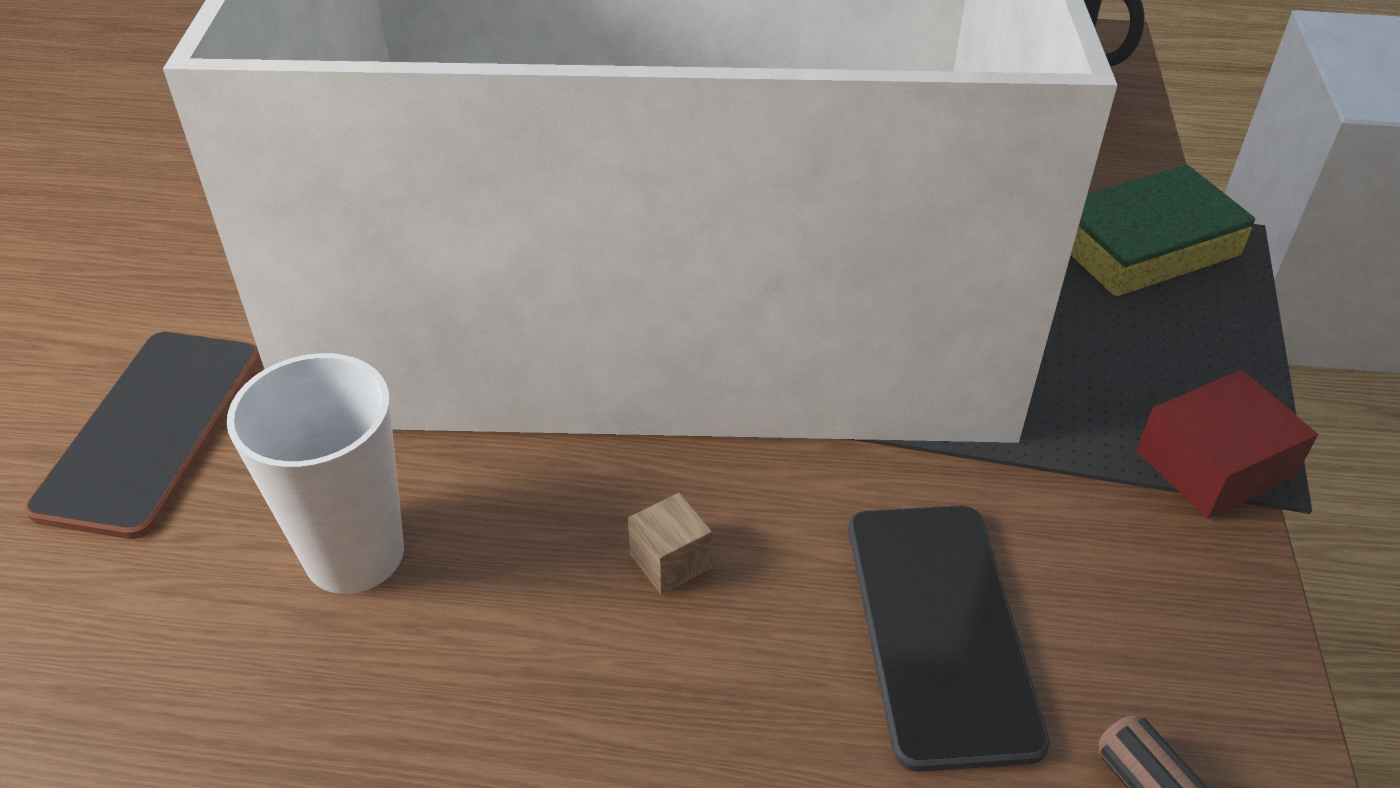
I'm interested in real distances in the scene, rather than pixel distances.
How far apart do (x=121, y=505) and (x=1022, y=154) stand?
1.552 feet

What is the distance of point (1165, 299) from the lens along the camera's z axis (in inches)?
29.86

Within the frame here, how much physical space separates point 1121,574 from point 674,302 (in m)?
0.26

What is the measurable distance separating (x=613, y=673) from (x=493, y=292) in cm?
19.1

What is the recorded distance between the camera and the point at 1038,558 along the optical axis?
2.043 ft

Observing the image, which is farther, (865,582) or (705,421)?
(705,421)

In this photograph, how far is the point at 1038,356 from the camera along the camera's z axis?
62.9 centimetres

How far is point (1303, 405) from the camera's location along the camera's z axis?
6.587ft

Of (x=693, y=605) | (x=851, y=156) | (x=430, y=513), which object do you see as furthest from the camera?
(x=430, y=513)

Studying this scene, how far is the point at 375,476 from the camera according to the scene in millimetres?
556

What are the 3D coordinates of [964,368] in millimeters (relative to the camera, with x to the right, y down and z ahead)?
(135, -13, 636)

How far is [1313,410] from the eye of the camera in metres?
2.00

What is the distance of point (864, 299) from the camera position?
0.60 meters

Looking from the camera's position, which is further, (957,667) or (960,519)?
(960,519)

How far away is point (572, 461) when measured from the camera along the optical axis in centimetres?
66.7

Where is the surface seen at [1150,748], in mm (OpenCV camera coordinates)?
(189, 149, 522)

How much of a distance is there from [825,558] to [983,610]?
0.266 ft
